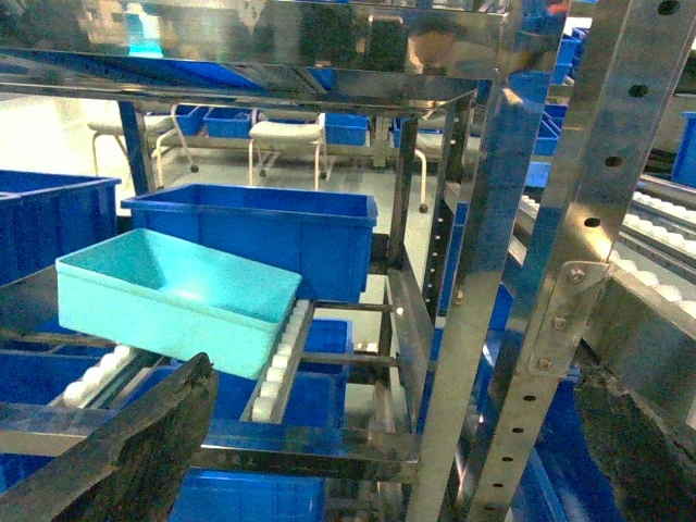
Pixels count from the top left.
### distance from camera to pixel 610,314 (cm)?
roughly 36.2cm

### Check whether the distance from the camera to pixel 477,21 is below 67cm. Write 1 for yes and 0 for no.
1

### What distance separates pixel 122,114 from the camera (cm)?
roughly 104.5cm

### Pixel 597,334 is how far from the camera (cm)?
roughly 37.6cm

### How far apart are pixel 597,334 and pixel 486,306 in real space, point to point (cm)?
roughly 9.5cm

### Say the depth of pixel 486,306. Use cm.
roughly 39.6cm

